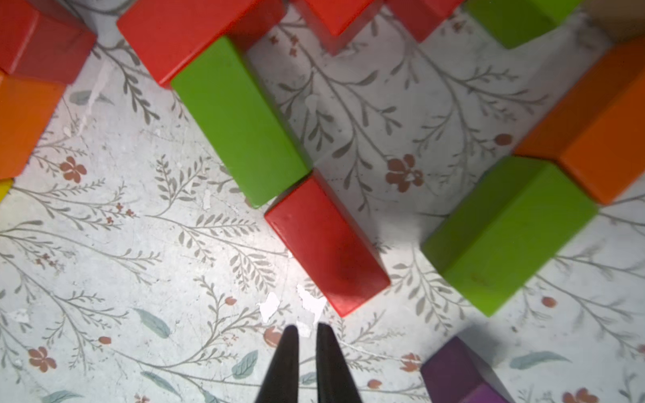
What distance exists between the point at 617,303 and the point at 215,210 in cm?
22.1

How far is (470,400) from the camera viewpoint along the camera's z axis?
134mm

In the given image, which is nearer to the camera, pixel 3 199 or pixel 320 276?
pixel 320 276

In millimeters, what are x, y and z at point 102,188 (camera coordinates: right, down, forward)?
(-123, -7, 145)

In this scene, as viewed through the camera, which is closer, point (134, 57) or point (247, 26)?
point (247, 26)

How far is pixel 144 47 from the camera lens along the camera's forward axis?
101 mm

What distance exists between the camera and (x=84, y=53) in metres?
0.126

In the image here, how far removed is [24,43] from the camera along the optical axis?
102mm

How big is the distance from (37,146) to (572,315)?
305mm

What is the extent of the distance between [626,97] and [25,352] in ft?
1.106

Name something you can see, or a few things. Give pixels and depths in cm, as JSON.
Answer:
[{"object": "purple cube", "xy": [471, 388], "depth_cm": 13.5}, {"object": "green brick", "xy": [238, 118], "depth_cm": 10.6}, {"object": "red brick", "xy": [325, 242], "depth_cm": 11.9}]

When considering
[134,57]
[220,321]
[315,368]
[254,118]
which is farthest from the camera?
[220,321]

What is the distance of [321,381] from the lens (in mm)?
72

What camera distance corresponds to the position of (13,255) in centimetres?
15.5

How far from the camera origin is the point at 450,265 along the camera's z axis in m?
0.120

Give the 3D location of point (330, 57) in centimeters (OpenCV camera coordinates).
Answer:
(0.4, -6.5, 12.8)

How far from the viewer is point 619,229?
0.474ft

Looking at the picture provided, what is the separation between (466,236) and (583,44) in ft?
0.323
